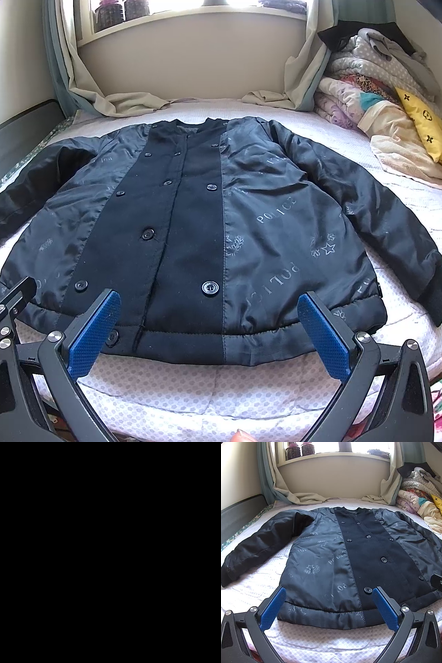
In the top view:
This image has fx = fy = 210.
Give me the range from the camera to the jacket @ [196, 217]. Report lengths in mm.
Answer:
241 mm
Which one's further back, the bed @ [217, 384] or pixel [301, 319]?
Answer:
the bed @ [217, 384]
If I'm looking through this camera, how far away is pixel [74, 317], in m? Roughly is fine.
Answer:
0.14 m
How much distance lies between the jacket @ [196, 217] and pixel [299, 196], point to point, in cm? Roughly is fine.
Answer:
12 cm
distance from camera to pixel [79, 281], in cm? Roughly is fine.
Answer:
17 cm
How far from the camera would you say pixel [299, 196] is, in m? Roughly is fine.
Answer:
0.24 m
